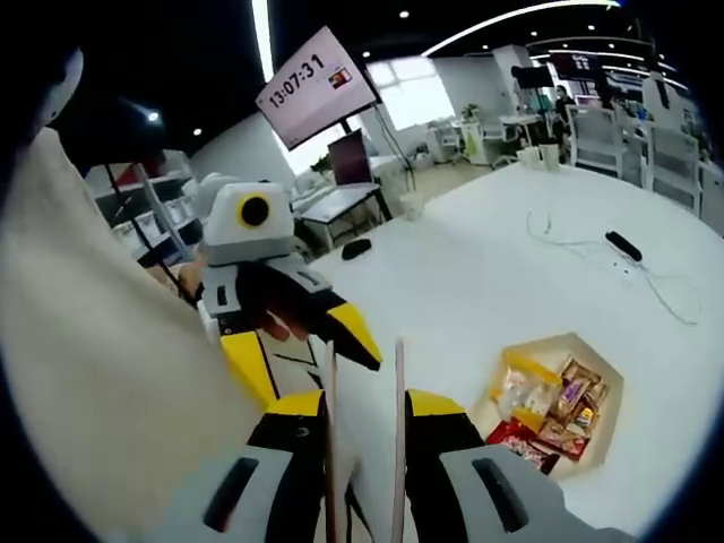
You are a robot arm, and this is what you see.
### Let me know the depth of the spot at pixel <511, 347>. A rough figure will do.
Roughly 27 cm.

### Is the spot at pixel <318, 208> nearer to the camera than the spot at pixel <424, 316>, or the other way round?
The spot at pixel <424, 316>.

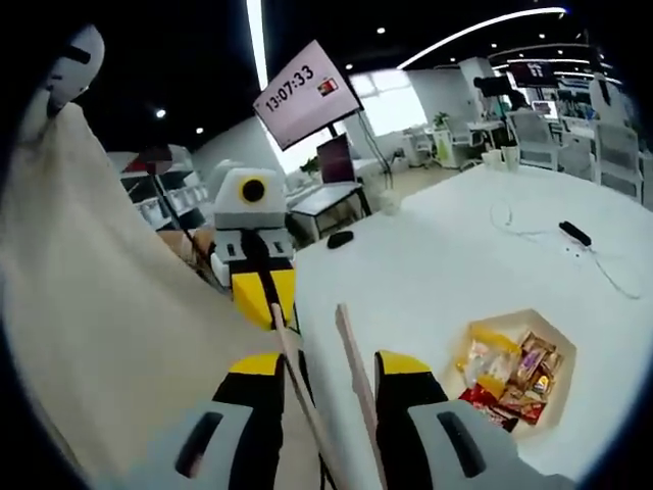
### Let me know the depth of the spot at pixel <409, 105>. A rough figure will do.
Roughly 389 cm.

### Is the spot at pixel <371, 130> nearer to the camera than the spot at pixel <278, 102>, or the other way round?
The spot at pixel <278, 102>.

